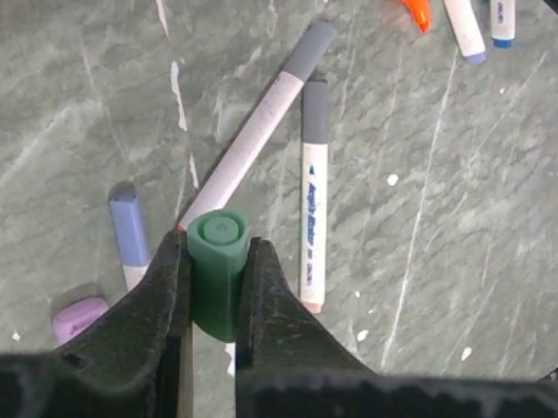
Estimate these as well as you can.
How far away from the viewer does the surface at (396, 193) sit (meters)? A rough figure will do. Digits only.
0.36

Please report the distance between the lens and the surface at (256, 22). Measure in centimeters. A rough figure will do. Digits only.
28

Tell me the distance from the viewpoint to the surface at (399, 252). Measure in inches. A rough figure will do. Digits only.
15

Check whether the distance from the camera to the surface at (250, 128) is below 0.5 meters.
Yes

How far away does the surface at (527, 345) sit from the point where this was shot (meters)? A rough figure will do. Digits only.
0.48

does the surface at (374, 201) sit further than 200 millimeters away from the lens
Yes

